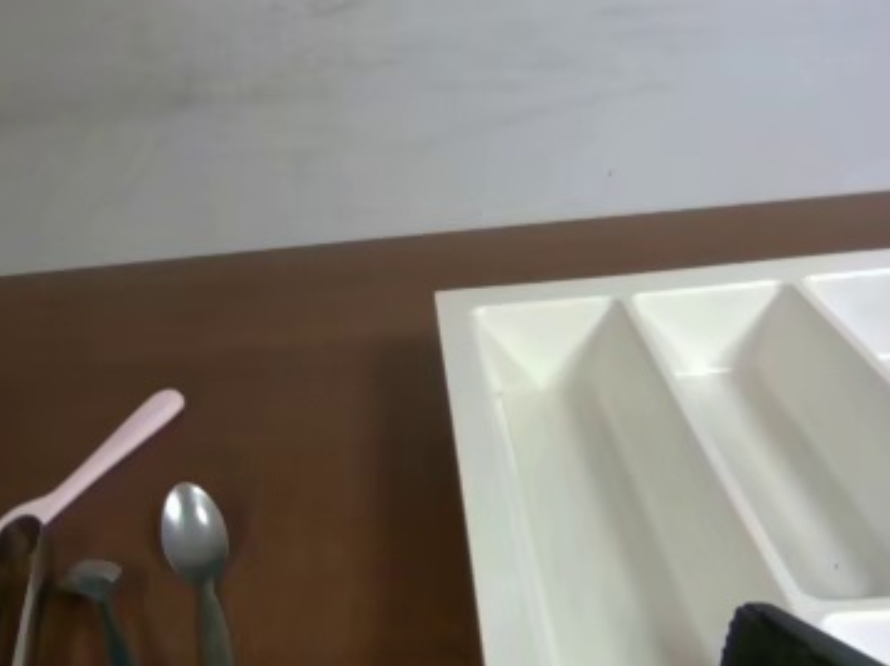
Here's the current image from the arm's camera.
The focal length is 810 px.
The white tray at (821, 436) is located 339 mm from the end effector's fingertips.
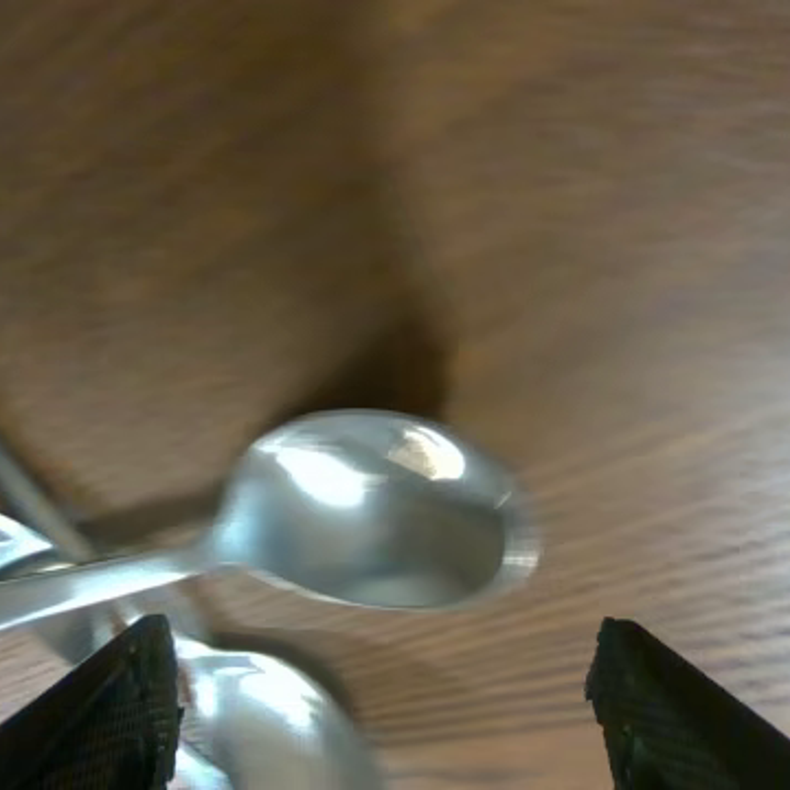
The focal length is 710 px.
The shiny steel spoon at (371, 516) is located 41 mm from the end effector's fingertips.
